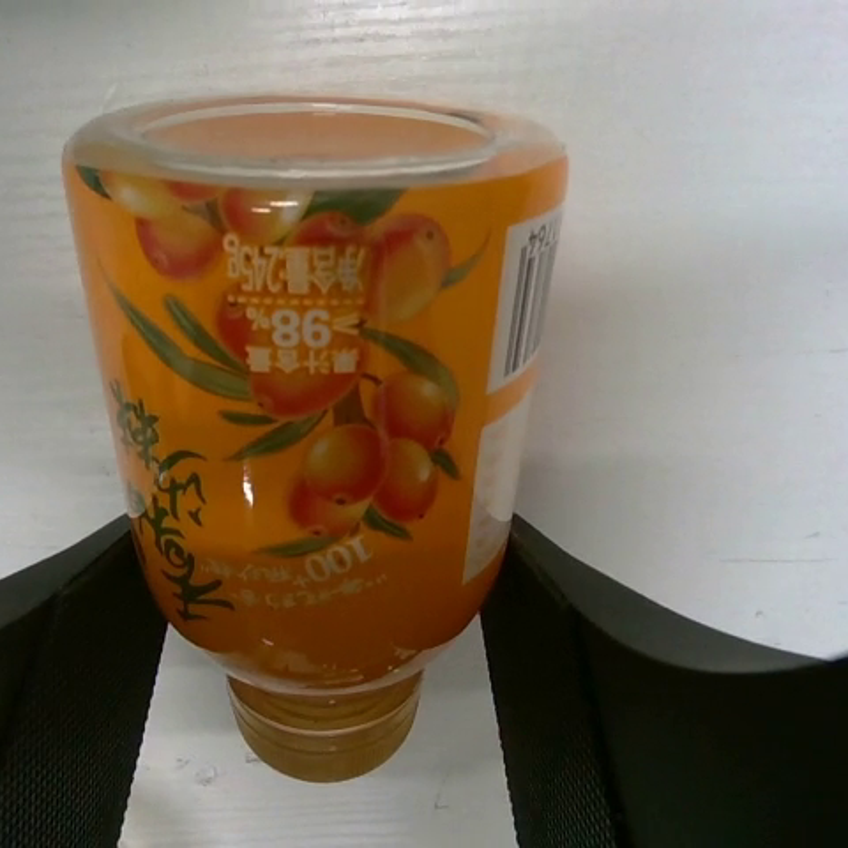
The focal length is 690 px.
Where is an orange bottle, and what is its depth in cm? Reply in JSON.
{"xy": [315, 272], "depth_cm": 7.5}
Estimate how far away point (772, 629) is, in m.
0.162
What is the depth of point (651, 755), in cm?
6.1
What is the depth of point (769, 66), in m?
0.122
